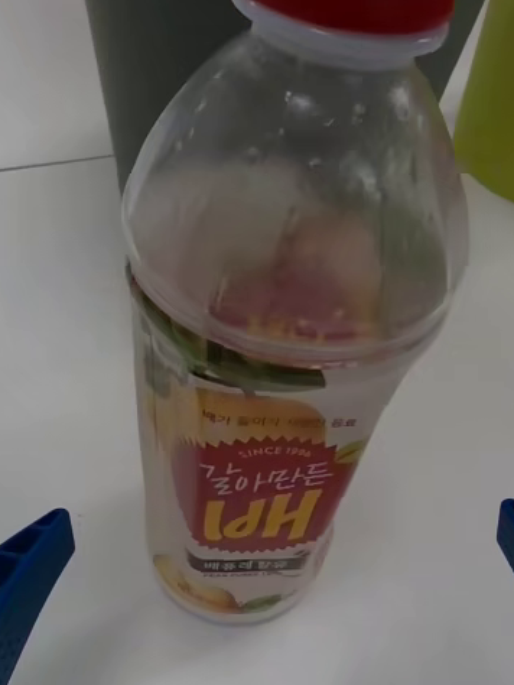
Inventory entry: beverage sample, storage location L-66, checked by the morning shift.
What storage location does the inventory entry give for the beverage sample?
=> The beverage sample's storage location is L-66.
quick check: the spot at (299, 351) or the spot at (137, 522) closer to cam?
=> The spot at (299, 351).
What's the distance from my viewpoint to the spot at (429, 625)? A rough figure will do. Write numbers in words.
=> Twenty centimetres.
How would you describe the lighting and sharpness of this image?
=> Dim and slightly blurry
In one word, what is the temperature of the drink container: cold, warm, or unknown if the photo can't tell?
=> Unknown
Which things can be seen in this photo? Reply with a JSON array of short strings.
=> ["clear plastic bottle with a red cap", "dark gray object", "yellow-green object", "blue gripper tips", "white surface"]
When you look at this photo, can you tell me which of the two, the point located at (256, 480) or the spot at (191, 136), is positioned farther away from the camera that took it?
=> The point located at (256, 480).
